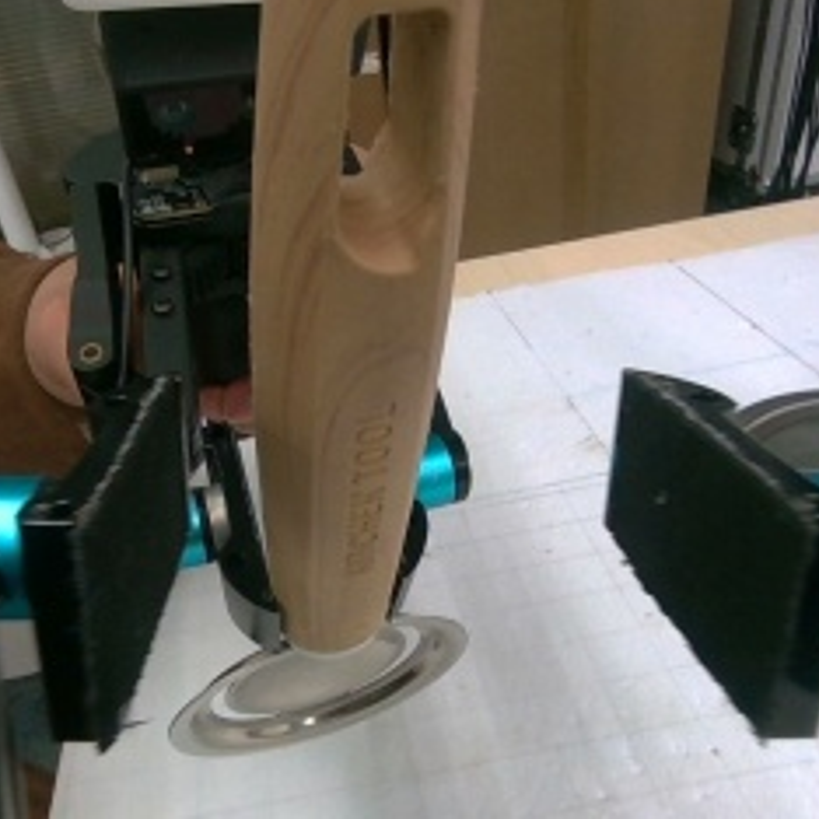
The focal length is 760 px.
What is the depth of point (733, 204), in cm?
200.3
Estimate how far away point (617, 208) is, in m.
1.894
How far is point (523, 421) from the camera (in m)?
0.398
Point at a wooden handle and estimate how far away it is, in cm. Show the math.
Location: (355, 236)
Opposite edges: (253, 309), (446, 319)
Size in the image = √((446 - 253)² + (319 - 309)²) = 193 px
Actual size ≈ 2.2 cm
Distance from the camera = focal length · actual size / size in the image = 760 · 2.2 / 193 = 8.7 cm
